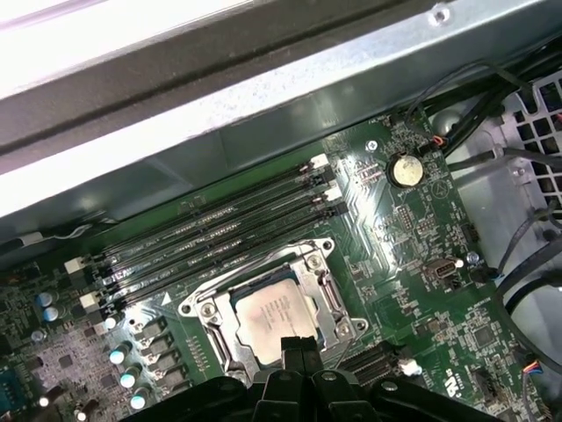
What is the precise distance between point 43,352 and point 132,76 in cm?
20.5

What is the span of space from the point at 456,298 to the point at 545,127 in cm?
12.4

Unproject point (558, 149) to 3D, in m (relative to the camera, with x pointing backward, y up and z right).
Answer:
(-0.220, 0.042, 0.179)

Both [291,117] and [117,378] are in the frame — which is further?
[117,378]

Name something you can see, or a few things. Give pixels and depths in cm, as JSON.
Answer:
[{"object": "round coin battery", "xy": [405, 170], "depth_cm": 22.0}]

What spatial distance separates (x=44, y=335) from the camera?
7.83 inches

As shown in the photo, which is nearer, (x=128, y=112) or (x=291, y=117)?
(x=128, y=112)

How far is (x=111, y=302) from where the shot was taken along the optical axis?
19.7 centimetres

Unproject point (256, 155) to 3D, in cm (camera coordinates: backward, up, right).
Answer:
(-18.6, 3.2, -1.2)

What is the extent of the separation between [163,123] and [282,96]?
0.89 inches

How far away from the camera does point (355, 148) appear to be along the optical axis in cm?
22.2

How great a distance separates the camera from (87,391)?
0.201m

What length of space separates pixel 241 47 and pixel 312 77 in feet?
0.047

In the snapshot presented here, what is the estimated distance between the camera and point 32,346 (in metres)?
0.199

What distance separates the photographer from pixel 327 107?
0.145 meters

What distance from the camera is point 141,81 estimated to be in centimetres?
6.2

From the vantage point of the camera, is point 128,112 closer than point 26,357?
Yes

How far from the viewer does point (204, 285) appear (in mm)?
209
